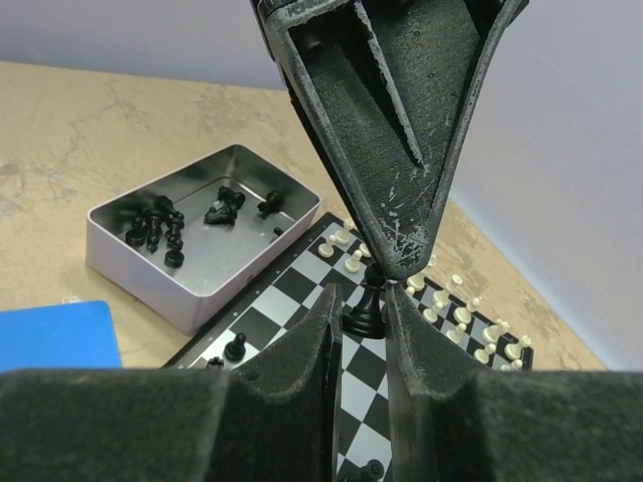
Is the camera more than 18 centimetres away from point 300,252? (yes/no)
Yes
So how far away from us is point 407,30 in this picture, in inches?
Looks like 4.9 inches.
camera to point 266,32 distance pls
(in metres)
Roughly 0.119 metres from the viewpoint.
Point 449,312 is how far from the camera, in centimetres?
Approximately 45.5 centimetres.
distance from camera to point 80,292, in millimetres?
Maybe 348 millimetres.
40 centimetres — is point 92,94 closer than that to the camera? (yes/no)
No
